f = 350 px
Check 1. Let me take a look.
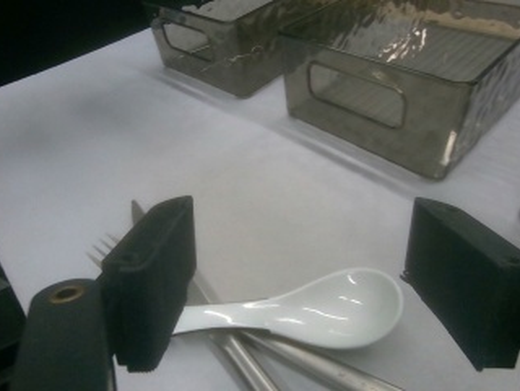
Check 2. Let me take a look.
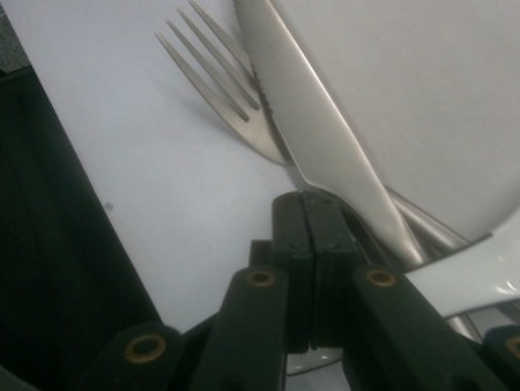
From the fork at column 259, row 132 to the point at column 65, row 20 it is 0.103 metres.
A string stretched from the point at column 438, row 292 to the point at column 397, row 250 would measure 0.014 metres.
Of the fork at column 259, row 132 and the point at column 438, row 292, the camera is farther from the fork at column 259, row 132.
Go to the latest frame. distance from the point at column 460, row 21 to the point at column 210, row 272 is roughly 0.132 metres
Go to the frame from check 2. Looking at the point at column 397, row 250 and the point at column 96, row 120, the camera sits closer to the point at column 397, row 250.
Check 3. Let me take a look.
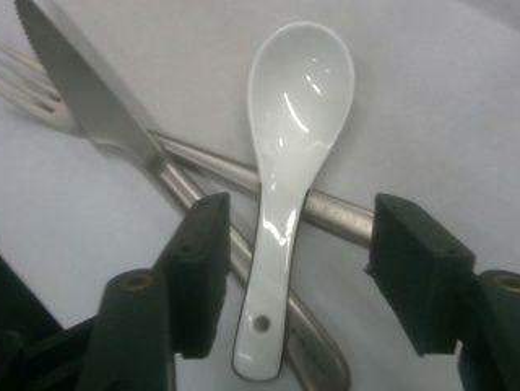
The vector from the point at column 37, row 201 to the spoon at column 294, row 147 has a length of 0.116 metres.
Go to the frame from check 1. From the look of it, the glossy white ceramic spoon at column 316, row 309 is 0.184 metres from the camera.
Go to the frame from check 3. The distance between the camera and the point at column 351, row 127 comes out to 0.150 metres.
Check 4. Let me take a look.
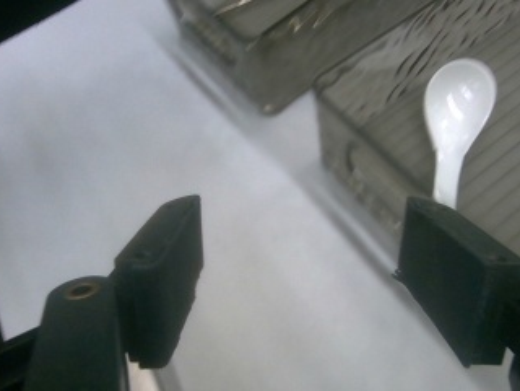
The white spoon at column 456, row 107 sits 0.230 metres from the camera.
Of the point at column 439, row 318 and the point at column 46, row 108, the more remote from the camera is the point at column 46, row 108.
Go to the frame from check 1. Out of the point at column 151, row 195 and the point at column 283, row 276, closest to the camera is the point at column 283, row 276.
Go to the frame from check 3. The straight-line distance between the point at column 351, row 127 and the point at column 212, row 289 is 0.101 metres.
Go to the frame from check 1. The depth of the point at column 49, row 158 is 0.330 metres.
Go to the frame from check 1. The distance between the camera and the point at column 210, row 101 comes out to 0.364 metres.
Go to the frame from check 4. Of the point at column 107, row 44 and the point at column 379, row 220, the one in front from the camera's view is the point at column 379, row 220.
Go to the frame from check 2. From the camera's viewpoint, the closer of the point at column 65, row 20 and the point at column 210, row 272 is the point at column 210, row 272.
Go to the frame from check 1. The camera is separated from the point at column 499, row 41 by 0.373 metres.
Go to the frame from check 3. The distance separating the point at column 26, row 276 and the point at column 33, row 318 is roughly 0.018 metres.
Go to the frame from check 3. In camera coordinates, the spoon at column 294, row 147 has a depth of 0.147 metres.
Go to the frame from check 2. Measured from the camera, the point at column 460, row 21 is 0.133 metres away.
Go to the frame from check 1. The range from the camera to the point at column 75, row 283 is 0.067 metres.
